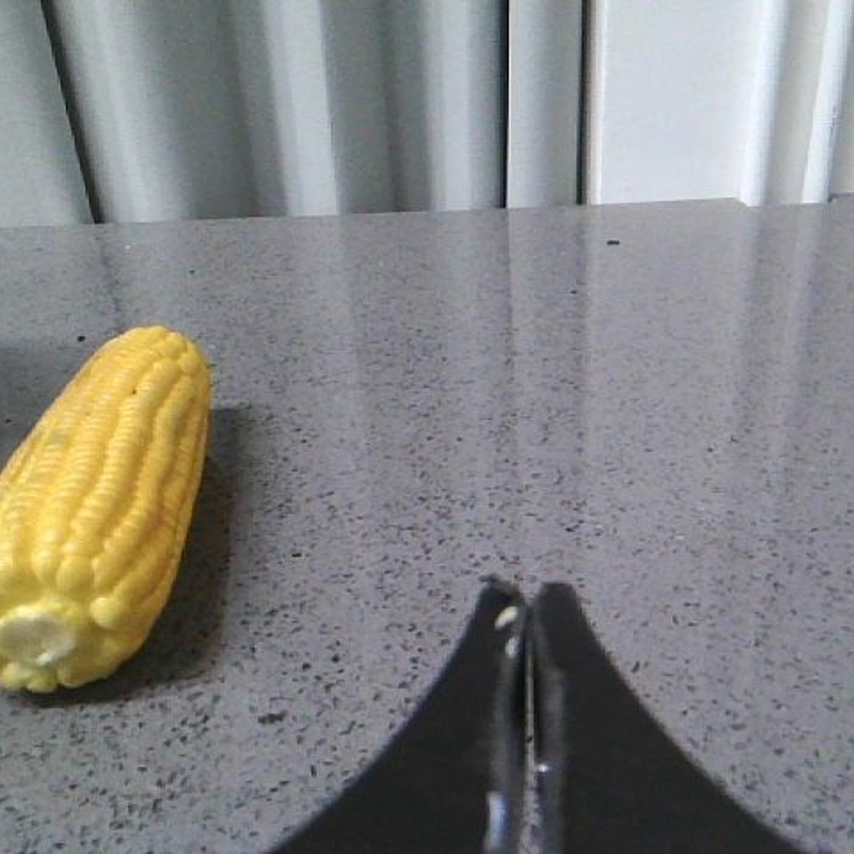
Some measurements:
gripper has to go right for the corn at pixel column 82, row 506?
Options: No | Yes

No

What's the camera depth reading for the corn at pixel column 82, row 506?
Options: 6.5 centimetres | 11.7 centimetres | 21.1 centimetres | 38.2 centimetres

21.1 centimetres

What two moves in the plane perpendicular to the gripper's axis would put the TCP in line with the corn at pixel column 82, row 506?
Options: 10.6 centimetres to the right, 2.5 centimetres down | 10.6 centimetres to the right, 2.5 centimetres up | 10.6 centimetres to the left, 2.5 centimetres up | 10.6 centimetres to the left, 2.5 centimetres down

10.6 centimetres to the left, 2.5 centimetres down

